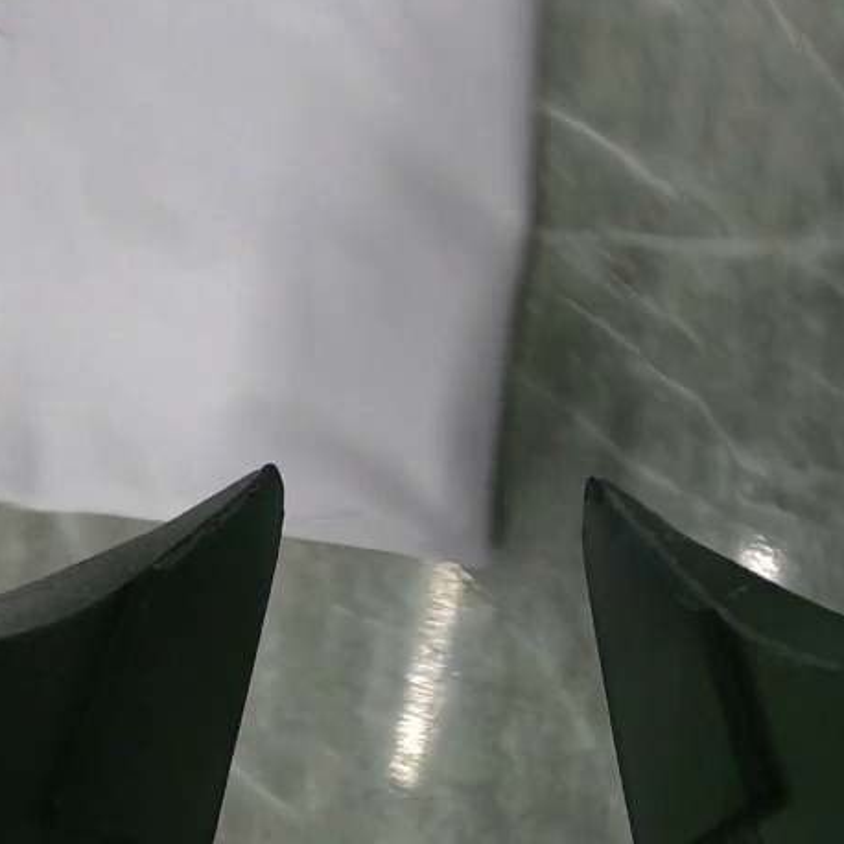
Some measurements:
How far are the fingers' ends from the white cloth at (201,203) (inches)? approx. 7.1 in
